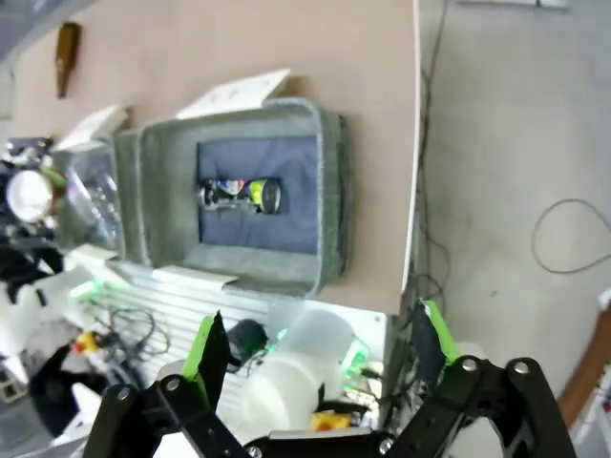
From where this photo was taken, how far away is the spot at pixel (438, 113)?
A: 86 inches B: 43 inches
B
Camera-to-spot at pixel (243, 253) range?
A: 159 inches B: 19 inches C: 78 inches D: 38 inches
B
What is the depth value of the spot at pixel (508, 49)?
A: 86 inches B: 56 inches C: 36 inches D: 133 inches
C
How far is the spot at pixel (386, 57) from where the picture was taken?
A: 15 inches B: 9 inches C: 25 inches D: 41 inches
A
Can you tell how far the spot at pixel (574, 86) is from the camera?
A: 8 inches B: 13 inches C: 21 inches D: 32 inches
D
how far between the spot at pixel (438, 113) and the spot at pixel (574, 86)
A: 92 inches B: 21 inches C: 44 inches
B
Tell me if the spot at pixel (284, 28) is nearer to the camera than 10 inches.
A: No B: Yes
A
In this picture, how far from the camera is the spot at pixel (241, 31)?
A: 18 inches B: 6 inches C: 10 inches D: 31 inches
A
